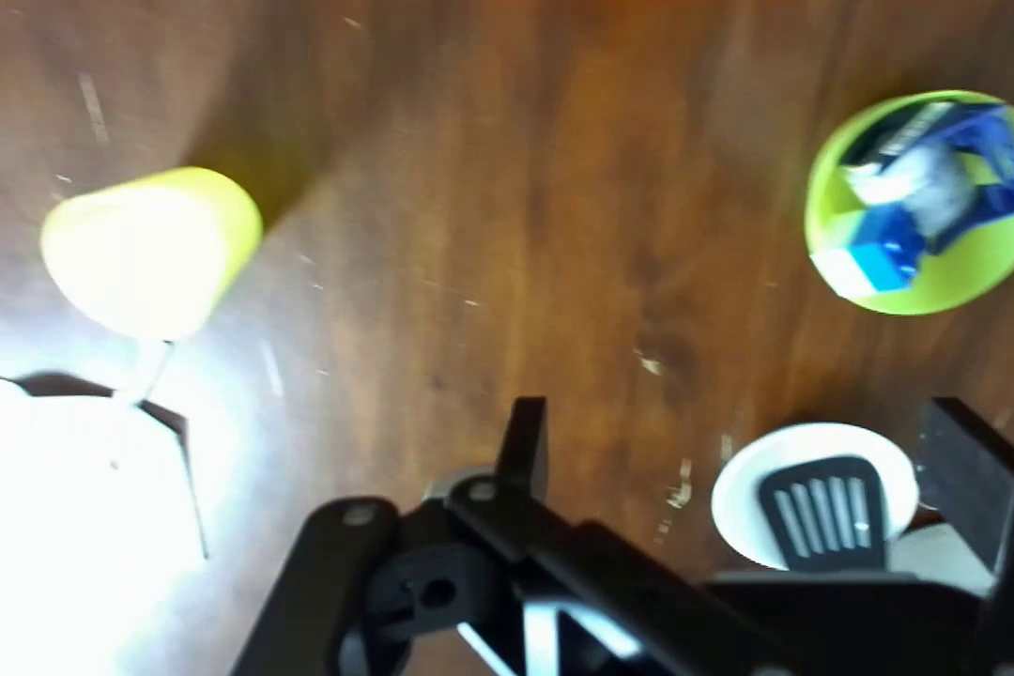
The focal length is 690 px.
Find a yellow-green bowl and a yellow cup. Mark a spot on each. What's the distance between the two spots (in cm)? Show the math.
Yellow-green bowl: at (961, 273), depth ≈ 37.6 cm
Yellow cup: at (147, 240), depth ≈ 34.4 cm
Difference in the image plane ≈ 42.3 cm
Depth difference = 37.6 − 34.4 = 3.2 cm
Distance = √(difference in the image plane² + depth difference²) = √(42.3² + 3.2²) = 42.4 cm
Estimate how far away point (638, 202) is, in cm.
40.5
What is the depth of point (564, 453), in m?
0.498
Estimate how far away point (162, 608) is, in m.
0.601
